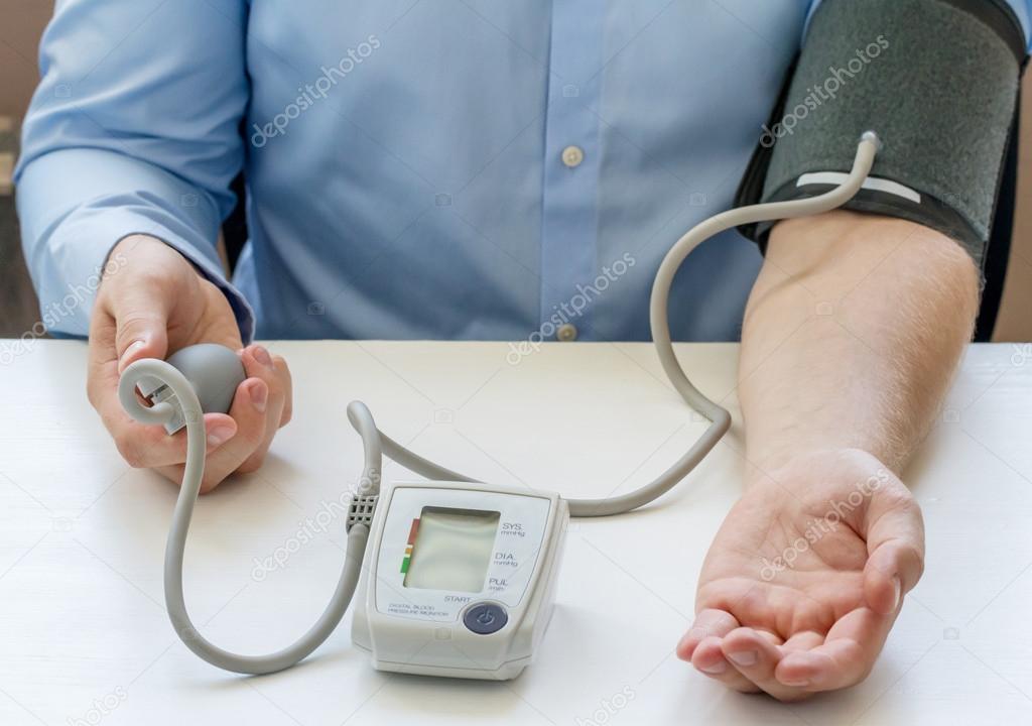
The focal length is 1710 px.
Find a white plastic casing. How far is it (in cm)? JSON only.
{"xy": [441, 611], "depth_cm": 95.7}
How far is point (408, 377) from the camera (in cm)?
130.7
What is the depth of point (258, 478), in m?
1.166
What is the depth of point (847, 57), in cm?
136.5
